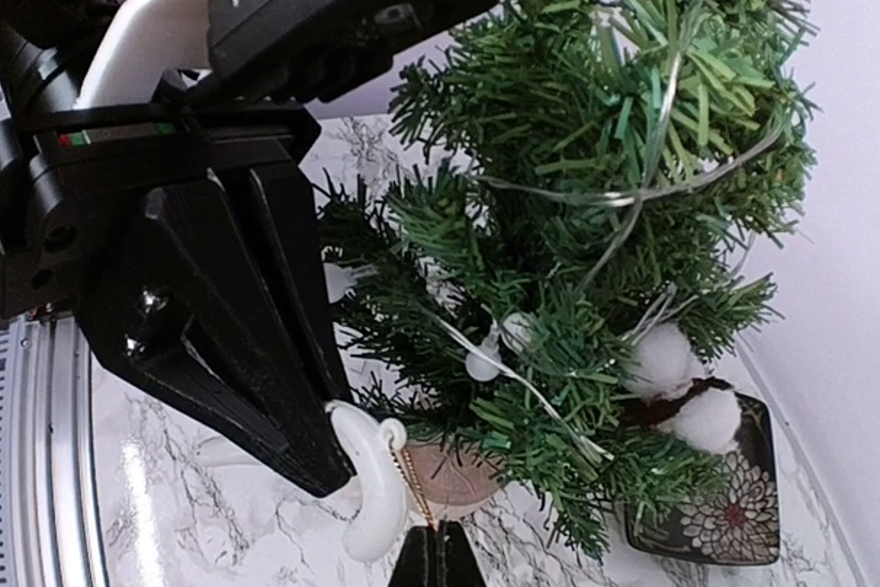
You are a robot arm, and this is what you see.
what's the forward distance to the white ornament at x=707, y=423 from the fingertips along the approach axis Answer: 8.9 centimeters
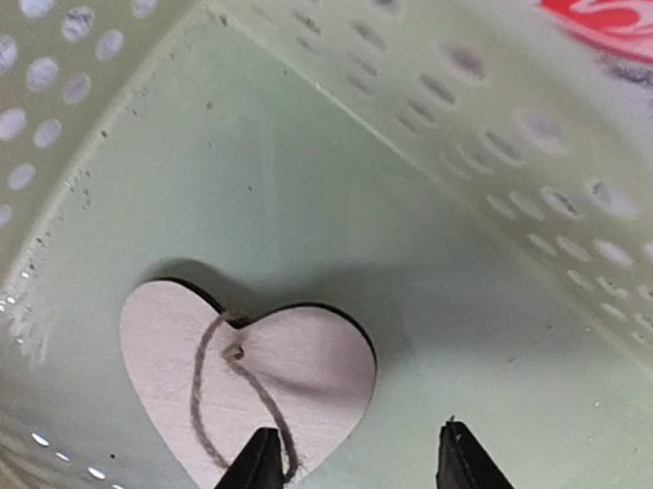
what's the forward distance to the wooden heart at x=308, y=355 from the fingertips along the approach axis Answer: 3.3 centimeters
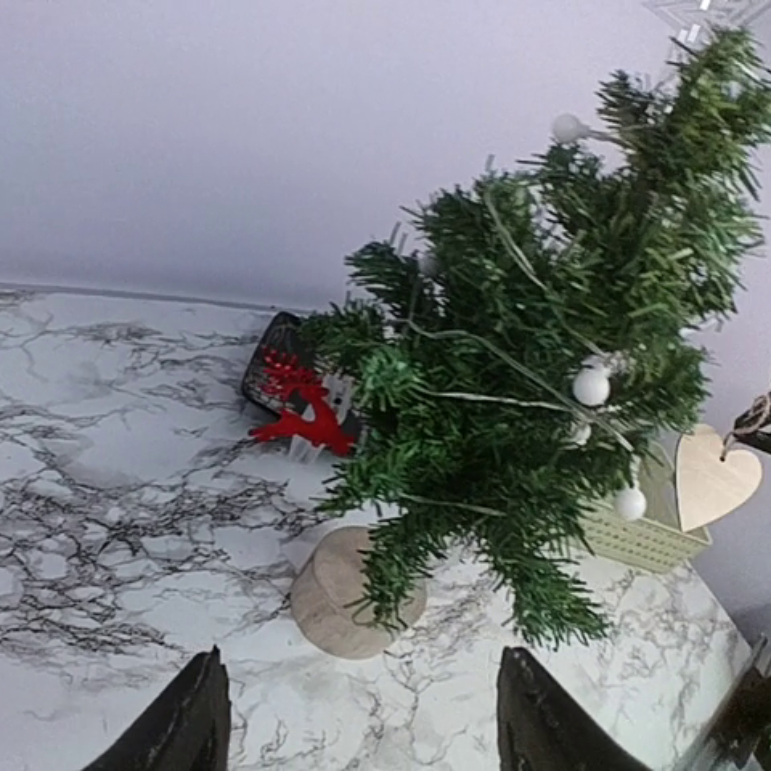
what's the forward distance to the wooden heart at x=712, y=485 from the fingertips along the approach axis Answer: 21.8 centimeters
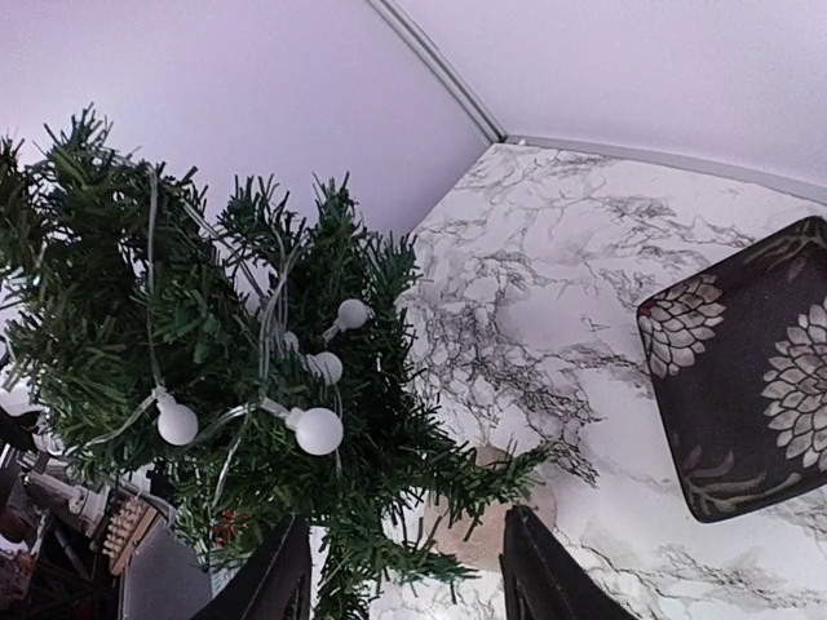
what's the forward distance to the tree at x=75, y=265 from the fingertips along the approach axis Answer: 6.2 centimeters
